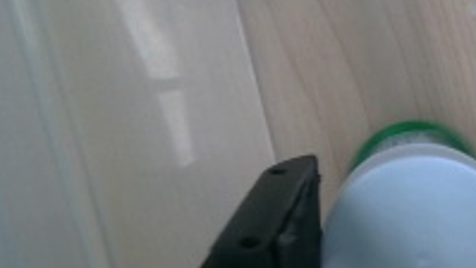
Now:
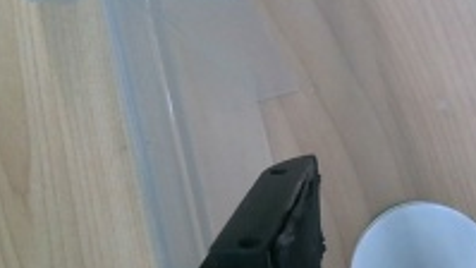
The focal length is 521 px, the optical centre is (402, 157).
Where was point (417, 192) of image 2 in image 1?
[436, 120]
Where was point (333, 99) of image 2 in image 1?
out of view
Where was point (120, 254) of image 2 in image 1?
[77, 180]
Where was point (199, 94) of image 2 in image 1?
out of view
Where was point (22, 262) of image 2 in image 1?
out of view
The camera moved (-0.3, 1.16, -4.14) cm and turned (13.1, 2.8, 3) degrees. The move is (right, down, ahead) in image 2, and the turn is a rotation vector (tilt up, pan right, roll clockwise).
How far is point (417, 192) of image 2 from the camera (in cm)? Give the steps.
Same point in image 1: (436, 120)
Lens distortion: small
With the camera's turn undone = (436, 120) rotated by (-13.1, -2.8, -3) degrees = (412, 239)
Parallax in y = 239 − 192 = 47 px
Pixels from centre = 239 − 157 = 82 px
Depth = (focal length × move down − pixels from centre × move ahead) / parallax = (521 × 1.16 − 82 × (-4.14)) / 47 = (604.36 − (-339.48)) / 47 = 943.84 / 47 = 20.1 cm
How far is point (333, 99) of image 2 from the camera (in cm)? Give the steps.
Same point in image 1: out of view, so can't triangulate
Depth ≈ 19.7 cm
